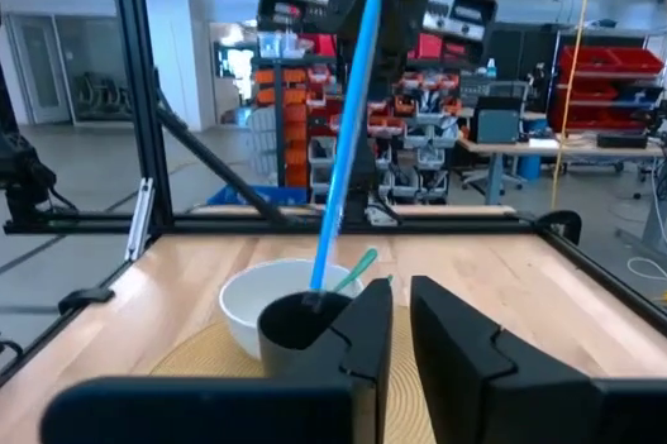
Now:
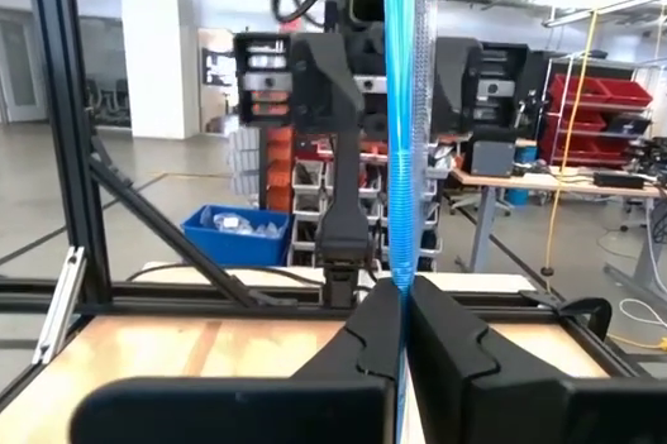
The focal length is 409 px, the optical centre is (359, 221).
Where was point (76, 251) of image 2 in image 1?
[147, 181]
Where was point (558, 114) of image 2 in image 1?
[568, 86]
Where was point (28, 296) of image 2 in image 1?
[112, 221]
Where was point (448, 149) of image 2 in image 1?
[454, 120]
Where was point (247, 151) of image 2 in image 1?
[265, 132]
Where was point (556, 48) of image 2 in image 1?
[566, 21]
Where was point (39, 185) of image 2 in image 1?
[73, 178]
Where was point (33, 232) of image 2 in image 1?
hidden
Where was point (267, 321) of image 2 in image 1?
[297, 235]
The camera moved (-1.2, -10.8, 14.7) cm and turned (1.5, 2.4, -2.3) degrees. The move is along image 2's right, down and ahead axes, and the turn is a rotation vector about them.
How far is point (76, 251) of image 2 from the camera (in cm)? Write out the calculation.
Match in image 1: (147, 181)
Lens distortion: small
Corrected for the turn = (147, 181) rotated by (-1.5, -2.4, 2.3) degrees = (127, 182)
Disparity in y = 182 - 251 = -69 px
Pixels from centre = 182 - 221 = -39 px
Depth = (focal length * move down - pixels from centre * move ahead) / disparity = (409 * (-10.8) - (-39) * 14.7) / (-69) = (-4417.2 - (-573.3)) / (-69) = -3843.9 / (-69) = 55.7 cm
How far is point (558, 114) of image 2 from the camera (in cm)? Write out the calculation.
Match in image 1: (568, 86)
Lens distortion: small
Corrected for the turn = (568, 86) rotated by (-1.5, -2.4, 2.3) degrees = (550, 108)
Disparity in x = 550 - 558 = -8 px, too small to triangulate
Depth: about 421.9 cm
